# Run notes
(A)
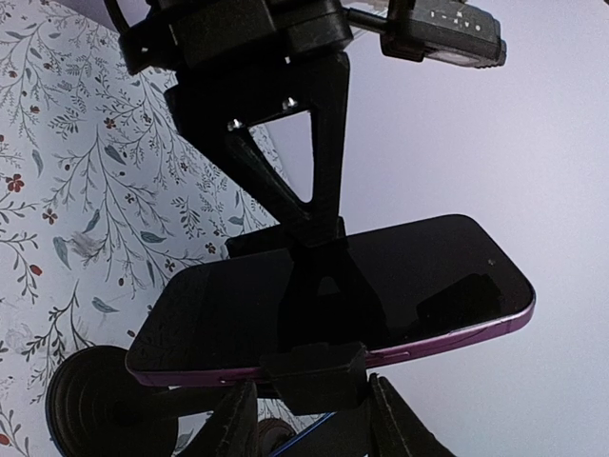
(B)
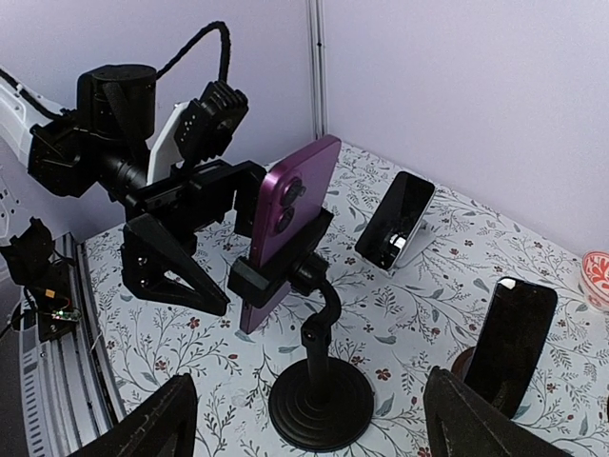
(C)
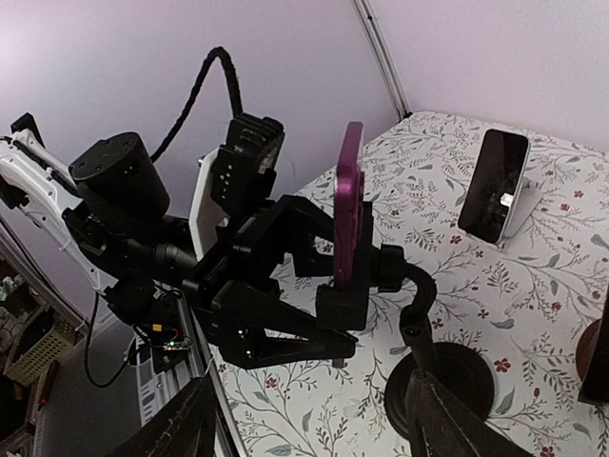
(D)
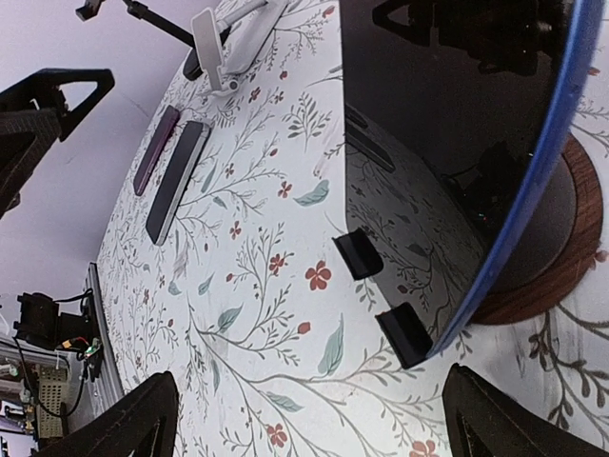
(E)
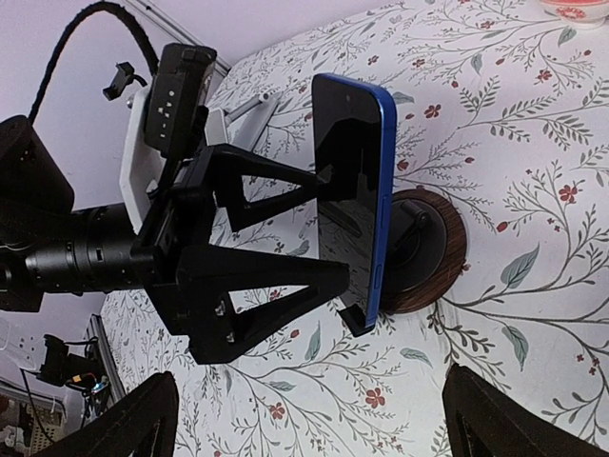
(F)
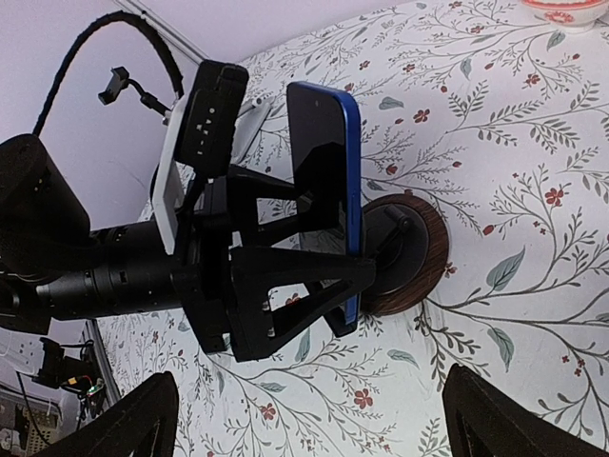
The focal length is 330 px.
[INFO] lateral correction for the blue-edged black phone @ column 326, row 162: right by 0.9 cm
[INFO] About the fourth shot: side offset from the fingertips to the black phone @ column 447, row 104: right by 2.5 cm
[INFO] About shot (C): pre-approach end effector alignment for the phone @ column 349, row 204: right by 1.5 cm, then up by 4.3 cm
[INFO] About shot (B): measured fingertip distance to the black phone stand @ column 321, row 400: 23.9 cm
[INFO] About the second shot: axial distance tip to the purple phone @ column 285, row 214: 9.4 cm
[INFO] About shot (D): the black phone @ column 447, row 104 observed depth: 5.4 cm
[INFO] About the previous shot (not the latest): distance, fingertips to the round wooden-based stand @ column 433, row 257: 13.5 cm
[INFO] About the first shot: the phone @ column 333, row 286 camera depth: 12.0 cm
